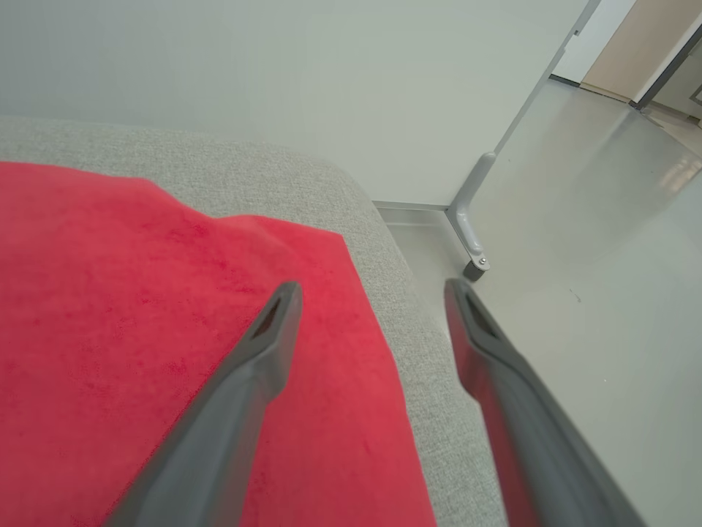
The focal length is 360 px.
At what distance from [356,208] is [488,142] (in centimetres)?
63.0

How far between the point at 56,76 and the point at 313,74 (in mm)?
359

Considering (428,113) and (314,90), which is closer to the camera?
(314,90)

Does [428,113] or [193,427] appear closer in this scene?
[193,427]

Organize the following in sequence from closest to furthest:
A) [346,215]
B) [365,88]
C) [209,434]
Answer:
[209,434]
[346,215]
[365,88]

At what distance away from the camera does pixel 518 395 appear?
0.070 metres

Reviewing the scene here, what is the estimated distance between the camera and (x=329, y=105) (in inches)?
25.21

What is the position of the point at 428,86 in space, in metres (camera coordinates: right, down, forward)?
(0.144, -0.331, 0.672)

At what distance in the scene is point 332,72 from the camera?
0.598 meters

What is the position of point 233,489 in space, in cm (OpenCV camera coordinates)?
(-2.1, 4.1, 6.5)

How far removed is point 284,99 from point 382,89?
0.177 metres

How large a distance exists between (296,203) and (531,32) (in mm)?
645

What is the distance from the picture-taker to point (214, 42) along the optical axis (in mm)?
513

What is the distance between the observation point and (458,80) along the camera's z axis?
0.684 metres

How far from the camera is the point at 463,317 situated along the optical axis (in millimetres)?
93

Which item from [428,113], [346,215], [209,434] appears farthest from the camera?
[428,113]

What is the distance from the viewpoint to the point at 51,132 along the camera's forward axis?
25.2cm

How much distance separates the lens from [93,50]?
47.4 centimetres

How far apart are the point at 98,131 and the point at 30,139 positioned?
0.043 metres

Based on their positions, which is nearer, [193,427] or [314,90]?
[193,427]

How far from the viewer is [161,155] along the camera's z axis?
270mm

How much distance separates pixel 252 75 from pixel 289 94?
65 millimetres

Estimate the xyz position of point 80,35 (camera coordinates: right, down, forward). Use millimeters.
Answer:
(-350, -295, 457)
